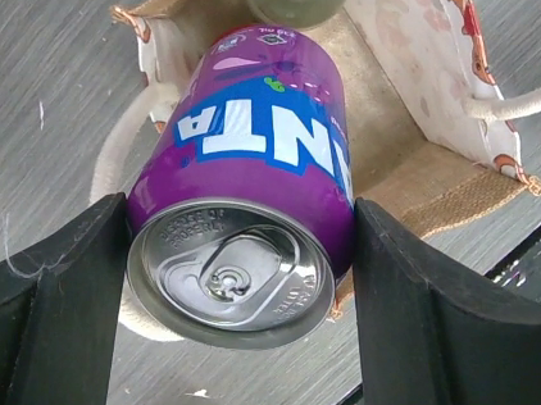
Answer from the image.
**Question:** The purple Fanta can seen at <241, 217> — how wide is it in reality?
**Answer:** Approx. 5.9 cm.

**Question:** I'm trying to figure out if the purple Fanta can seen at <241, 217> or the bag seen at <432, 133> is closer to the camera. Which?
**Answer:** The purple Fanta can.

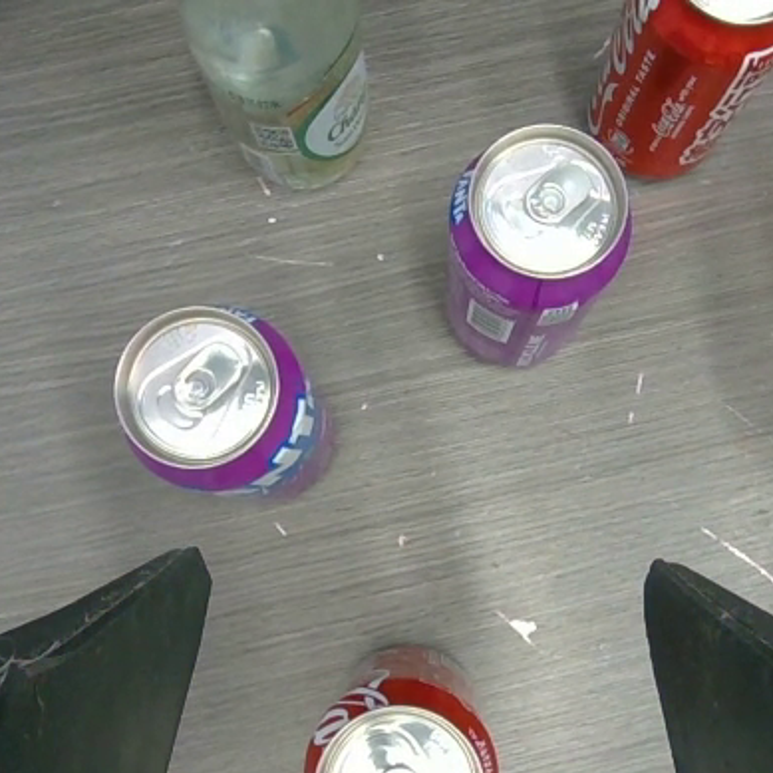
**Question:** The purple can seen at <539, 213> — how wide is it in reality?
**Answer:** Approx. 6.0 cm.

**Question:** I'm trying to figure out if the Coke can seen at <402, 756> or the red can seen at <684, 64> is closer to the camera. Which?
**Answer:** The Coke can.

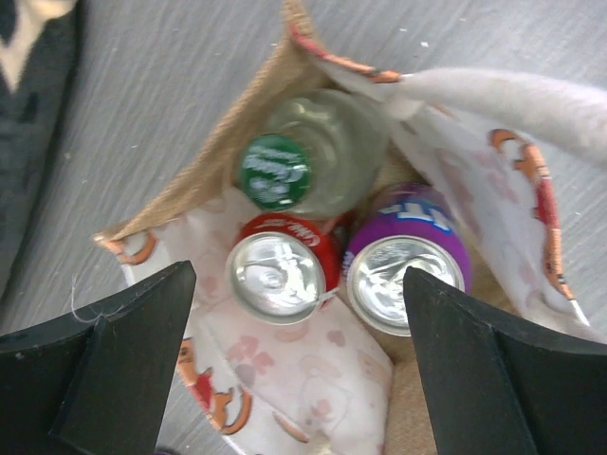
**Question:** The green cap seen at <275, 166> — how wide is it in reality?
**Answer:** Approx. 2.5 cm.

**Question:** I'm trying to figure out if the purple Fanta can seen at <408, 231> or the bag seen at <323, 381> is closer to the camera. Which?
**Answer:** The purple Fanta can.

